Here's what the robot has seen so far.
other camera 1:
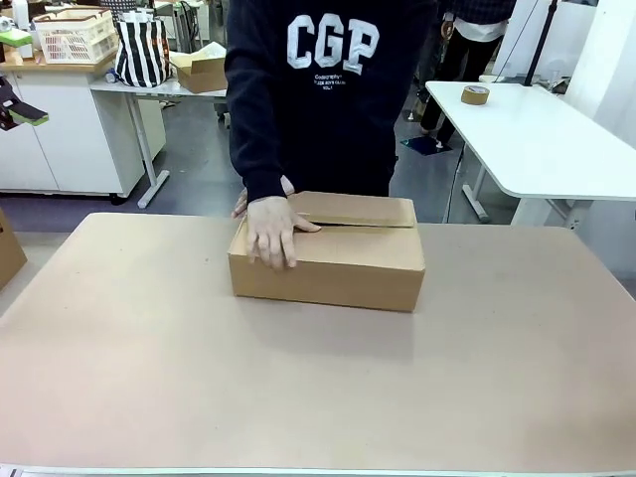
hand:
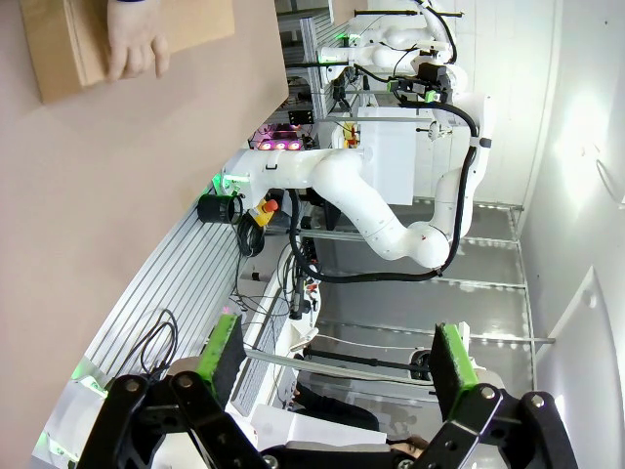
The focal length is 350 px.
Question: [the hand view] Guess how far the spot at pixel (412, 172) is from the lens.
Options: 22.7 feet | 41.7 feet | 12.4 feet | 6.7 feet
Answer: 6.7 feet

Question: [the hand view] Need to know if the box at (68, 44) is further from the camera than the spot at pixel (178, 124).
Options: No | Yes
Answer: No

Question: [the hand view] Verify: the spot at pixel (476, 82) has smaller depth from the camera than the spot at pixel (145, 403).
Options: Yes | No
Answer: No

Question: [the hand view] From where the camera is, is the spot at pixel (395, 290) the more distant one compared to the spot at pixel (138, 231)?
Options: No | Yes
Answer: Yes

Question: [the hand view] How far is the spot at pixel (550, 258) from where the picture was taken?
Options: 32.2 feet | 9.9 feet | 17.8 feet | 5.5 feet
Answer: 9.9 feet

